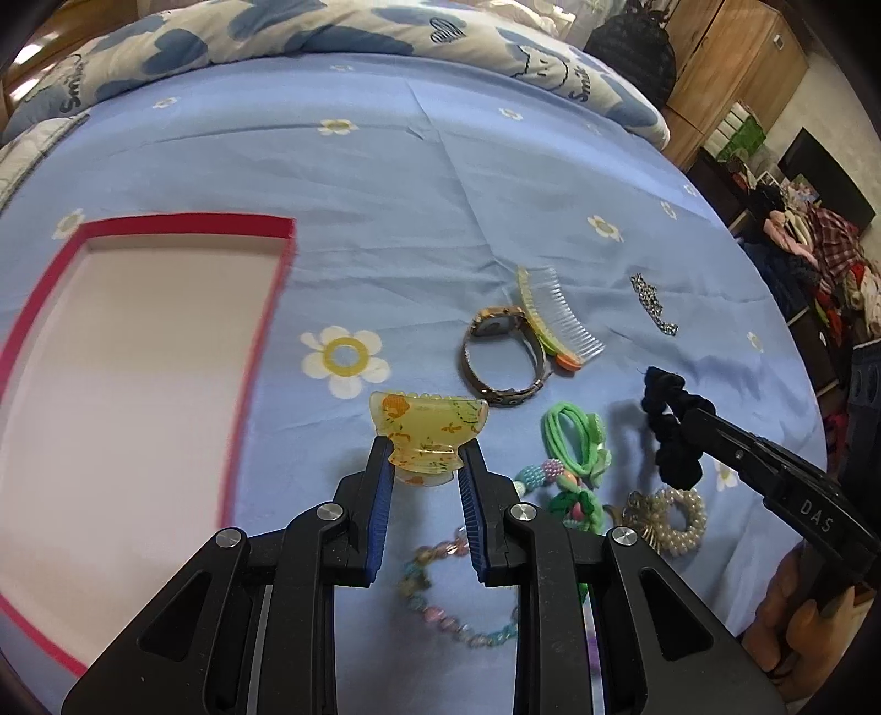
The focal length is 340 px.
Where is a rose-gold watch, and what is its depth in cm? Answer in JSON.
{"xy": [509, 319], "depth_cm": 21.2}
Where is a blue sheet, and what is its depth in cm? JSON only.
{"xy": [460, 177], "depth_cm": 30.4}
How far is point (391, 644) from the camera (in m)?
0.112
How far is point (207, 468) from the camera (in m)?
0.132
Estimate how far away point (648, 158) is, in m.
0.639
